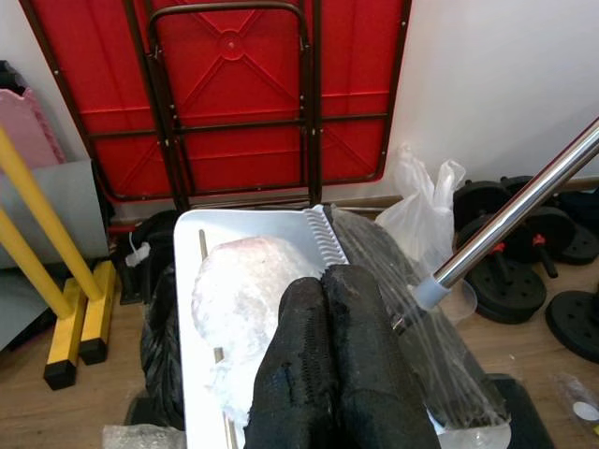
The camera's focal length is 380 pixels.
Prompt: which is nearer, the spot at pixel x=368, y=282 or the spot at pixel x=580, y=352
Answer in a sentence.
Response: Depth-wise, of the spot at pixel x=368, y=282 and the spot at pixel x=580, y=352, the nearer is the spot at pixel x=368, y=282.

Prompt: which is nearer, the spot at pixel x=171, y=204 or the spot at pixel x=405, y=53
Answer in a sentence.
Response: Depth-wise, of the spot at pixel x=171, y=204 and the spot at pixel x=405, y=53, the nearer is the spot at pixel x=405, y=53.

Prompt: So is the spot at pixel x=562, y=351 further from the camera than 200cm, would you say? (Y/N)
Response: N

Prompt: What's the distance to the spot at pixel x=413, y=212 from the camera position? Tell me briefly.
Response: The spot at pixel x=413, y=212 sits 111.6cm from the camera.

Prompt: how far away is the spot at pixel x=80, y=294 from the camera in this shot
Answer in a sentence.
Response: The z-distance from the camera to the spot at pixel x=80, y=294 is 104.8cm.

